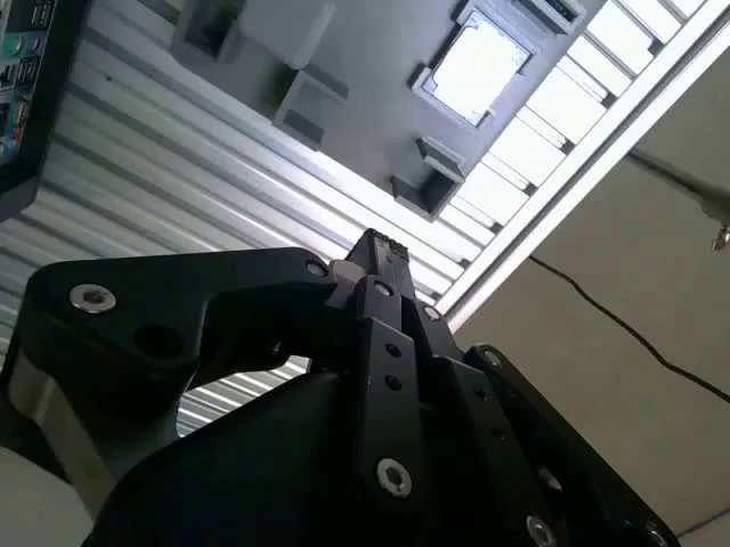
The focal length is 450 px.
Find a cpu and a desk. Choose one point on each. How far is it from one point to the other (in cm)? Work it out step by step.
Cpu: pixel (478, 71), depth ≈ 28.5 cm
Desk: pixel (172, 218), depth ≈ 35.7 cm
Offset across the image ≈ 24.0 cm
Depth offset = 35.7 - 28.5 = 7.2 cm
Total distance = √(offset across the image² + depth offset²) = √(24.0² + 7.2²) = 25.1 cm
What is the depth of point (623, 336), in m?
1.511
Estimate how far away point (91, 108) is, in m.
0.312
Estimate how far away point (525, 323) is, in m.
1.481
